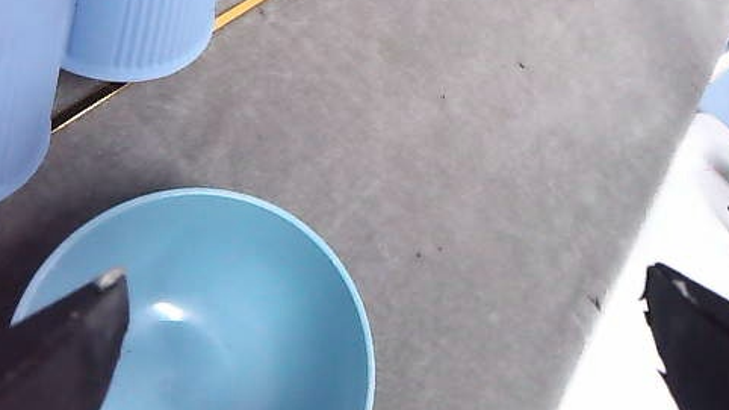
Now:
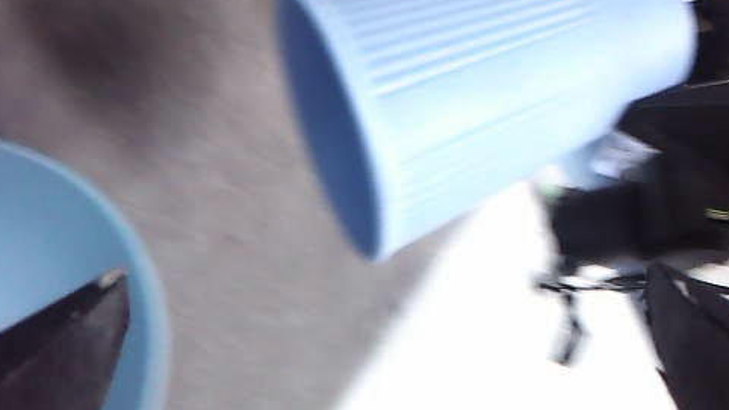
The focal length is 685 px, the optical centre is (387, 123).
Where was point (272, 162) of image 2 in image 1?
[439, 185]
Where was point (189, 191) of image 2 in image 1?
[374, 220]
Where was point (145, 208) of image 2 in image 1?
[341, 239]
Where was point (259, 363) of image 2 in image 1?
[471, 360]
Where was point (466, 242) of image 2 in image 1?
[654, 227]
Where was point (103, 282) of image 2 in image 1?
on the gripper
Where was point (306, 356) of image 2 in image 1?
[514, 350]
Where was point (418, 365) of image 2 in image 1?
[633, 350]
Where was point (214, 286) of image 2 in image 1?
[413, 297]
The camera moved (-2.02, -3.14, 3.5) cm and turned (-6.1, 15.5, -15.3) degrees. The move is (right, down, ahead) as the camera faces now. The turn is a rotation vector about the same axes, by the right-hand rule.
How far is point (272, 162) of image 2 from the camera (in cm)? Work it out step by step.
Match in image 1: (439, 185)
Lens distortion: small
Without the rotation = (439, 185) rotated by (6.1, -15.5, 15.3) degrees = (245, 99)
Shift in y = 99 − 162 = -63 px
Pixels from centre = 99 − 123 = -24 px
Depth = (focal length × move down − pixels from centre × move ahead) / shift = (685 × (-3.14) − (-24) × 3.5) / (-63) = (-2150.9 − (-84)) / (-63) = -2066.9 / (-63) = 32.8 cm
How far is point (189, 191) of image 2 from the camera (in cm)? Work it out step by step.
Match in image 1: (374, 220)
Lens distortion: small
Without the rotation = (374, 220) rotated by (6.1, -15.5, 15.3) degrees = (169, 117)
Shift in y = 117 − 191 = -74 px
Pixels from centre = 117 − 123 = -6 px
Depth = (focal length × move down − pixels from centre × move ahead) / shift = (685 × (-3.14) − (-6) × 3.5) / (-74) = (-2150.9 − (-21)) / (-74) = -2129.9 / (-74) = 28.8 cm
